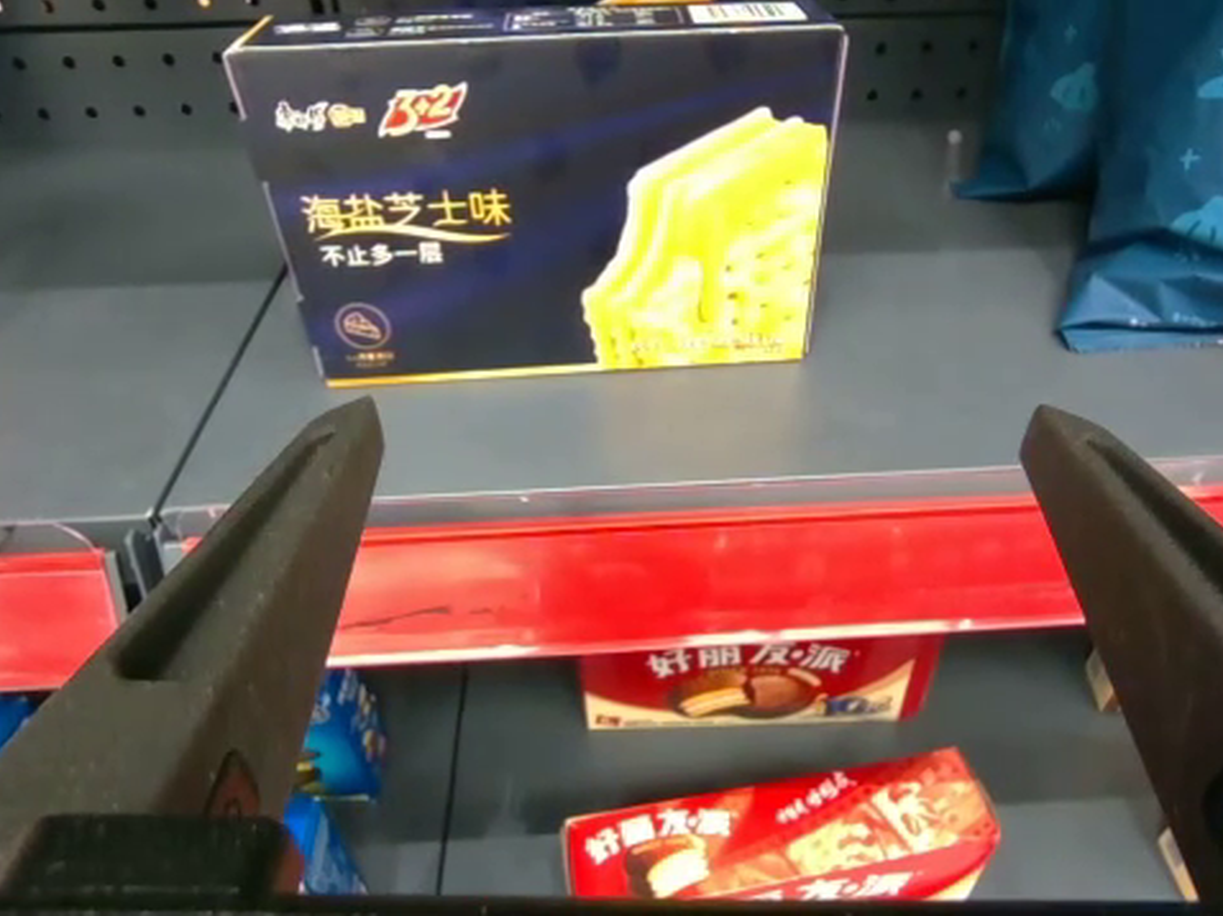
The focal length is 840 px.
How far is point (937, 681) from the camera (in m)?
0.65
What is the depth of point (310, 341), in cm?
27.1
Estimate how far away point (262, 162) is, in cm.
24.1
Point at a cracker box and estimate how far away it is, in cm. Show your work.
Position in the image: (538, 188)
Edge pixels: (269, 203), (826, 173)
Apparent size = √((826 − 269)² + (203 − 173)²) = 558 px
Physical size ≈ 16.9 cm
Distance from the camera = focal length × physical size ÷ apparent size = 840 × 16.9 ÷ 558 = 25.4 cm
